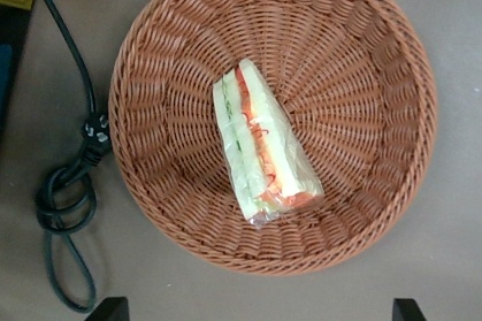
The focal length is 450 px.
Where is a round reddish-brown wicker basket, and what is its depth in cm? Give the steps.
Pixel: (381, 52)
Edge pixels: (109, 93), (436, 129)
Size in the image = √((436 - 109)² + (129 - 93)²) = 329 px
True size ≈ 29.1 cm
Distance from the camera = focal length · true size / size in the image = 450 · 29.1 / 329 = 39.8 cm
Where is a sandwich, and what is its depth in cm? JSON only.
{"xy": [260, 146], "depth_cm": 35.8}
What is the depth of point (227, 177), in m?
0.449
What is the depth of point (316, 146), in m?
0.437
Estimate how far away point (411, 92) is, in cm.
39.7
